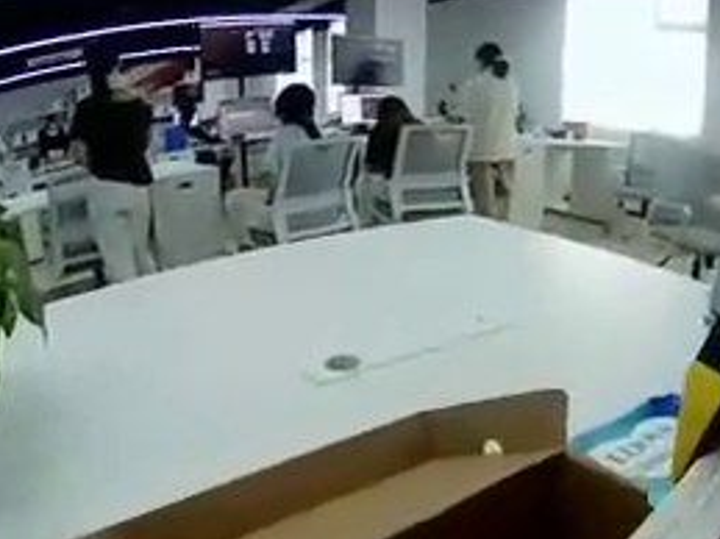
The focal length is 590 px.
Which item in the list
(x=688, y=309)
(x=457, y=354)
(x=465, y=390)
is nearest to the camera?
(x=465, y=390)

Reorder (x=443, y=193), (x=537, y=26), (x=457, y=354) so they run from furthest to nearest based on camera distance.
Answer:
(x=537, y=26) > (x=443, y=193) > (x=457, y=354)

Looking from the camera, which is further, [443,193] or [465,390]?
[443,193]

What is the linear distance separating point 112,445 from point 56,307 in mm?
557

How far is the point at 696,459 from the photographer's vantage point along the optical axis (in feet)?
0.64

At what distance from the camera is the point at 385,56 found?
380.1cm

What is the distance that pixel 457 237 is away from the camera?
1.23 m

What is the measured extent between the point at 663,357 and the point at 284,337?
0.48 m

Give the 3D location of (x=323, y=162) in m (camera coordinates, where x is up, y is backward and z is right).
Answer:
(0.528, -2.851, -0.183)

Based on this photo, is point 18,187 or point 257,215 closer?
point 257,215

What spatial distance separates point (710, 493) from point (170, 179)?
3059 mm

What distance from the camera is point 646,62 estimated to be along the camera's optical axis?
14.503 ft

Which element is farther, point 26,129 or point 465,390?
point 26,129

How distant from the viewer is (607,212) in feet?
14.53

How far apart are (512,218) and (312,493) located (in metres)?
3.99

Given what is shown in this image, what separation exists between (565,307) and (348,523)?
1.932 feet

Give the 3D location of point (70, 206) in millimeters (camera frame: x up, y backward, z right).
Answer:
(401, -2856, -1534)

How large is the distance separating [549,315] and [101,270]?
2782 millimetres

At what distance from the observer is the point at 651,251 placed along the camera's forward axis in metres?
3.79

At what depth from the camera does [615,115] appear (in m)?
4.70

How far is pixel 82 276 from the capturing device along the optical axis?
116.28 inches

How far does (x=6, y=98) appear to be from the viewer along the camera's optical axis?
544.8cm

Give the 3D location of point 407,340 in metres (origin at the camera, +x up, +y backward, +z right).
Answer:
(-0.087, -0.716, 0.058)
